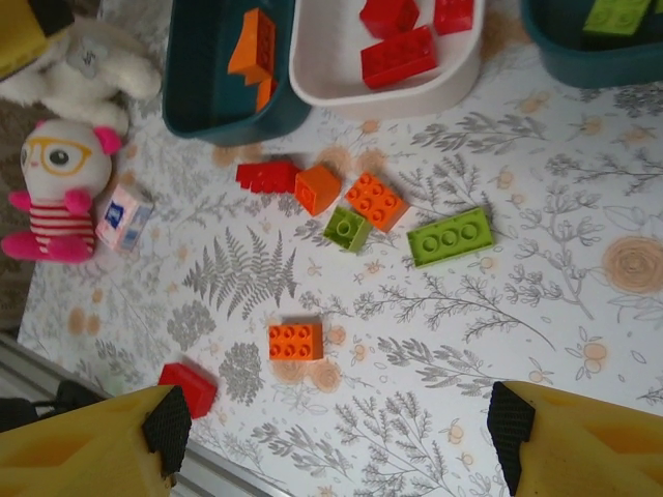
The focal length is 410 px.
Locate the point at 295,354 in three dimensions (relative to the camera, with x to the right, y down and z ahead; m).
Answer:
(-0.035, 0.096, 0.365)

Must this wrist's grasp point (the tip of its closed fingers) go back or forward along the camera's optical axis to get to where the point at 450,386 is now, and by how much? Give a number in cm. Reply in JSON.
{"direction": "forward", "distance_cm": 22.3}

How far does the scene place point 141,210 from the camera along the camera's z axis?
0.50 meters

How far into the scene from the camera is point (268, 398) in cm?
39.4

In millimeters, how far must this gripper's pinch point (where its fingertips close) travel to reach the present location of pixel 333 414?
290

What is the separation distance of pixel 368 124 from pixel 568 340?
24.9 centimetres

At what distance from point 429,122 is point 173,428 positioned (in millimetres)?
332

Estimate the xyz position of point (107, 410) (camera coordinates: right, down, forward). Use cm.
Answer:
(-4.4, 3.1, 7.7)

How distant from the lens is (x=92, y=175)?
1.720ft

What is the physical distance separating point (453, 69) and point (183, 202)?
34.5 centimetres

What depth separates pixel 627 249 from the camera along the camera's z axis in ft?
0.90

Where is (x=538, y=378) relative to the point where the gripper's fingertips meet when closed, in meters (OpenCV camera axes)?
(0.146, 0.058, 0.196)

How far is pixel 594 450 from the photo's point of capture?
6.1 centimetres

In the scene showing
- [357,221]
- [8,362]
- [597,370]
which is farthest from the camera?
[8,362]

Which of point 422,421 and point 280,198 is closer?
point 422,421

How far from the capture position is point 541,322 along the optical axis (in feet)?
0.96

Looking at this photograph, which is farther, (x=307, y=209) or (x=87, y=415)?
(x=307, y=209)

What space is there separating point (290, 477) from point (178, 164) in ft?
1.24

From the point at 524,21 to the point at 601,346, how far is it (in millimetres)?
225

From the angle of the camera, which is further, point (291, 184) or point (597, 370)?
point (291, 184)

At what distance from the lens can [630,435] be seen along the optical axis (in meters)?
0.07

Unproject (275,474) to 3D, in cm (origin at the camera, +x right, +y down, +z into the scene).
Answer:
(-5.6, 21.4, 37.9)

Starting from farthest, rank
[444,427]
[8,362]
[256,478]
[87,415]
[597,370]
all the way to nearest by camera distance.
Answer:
[8,362], [256,478], [444,427], [597,370], [87,415]

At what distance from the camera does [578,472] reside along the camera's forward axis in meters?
0.06

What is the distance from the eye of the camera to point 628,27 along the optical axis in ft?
0.90

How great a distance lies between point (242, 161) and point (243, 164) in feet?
0.16

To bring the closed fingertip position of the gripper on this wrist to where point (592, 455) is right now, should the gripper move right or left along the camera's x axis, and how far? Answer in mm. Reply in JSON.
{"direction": "right", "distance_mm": 37}
